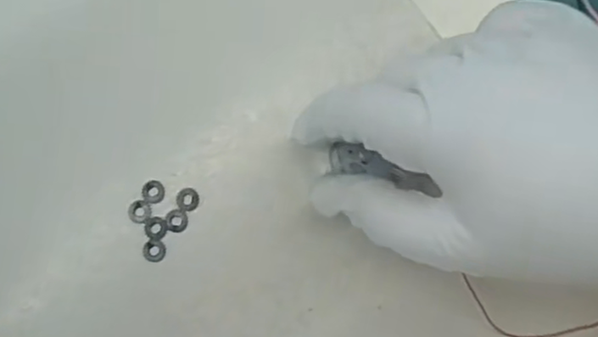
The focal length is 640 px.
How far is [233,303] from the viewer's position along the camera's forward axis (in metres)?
0.286

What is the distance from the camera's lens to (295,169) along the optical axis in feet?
0.965

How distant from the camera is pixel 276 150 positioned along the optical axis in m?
0.294

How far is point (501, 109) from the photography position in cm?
22.3

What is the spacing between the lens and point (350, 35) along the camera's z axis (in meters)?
0.304

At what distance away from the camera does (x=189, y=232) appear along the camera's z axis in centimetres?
28.8

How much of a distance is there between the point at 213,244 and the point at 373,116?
0.318ft

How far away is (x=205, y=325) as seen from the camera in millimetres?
285

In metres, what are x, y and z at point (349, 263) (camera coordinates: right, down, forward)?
(0.021, 0.042, 0.290)

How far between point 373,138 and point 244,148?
7.5 centimetres

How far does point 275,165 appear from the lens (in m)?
0.294

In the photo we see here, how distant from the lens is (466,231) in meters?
0.230

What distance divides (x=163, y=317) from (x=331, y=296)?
0.250 ft

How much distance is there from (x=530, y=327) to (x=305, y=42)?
0.157 m

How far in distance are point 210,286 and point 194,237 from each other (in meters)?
0.023

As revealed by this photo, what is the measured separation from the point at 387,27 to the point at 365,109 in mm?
77

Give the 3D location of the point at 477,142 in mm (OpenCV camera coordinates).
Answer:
(56, -8, 221)

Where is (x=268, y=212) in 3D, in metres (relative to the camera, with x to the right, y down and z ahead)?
(-0.015, 0.020, 0.292)
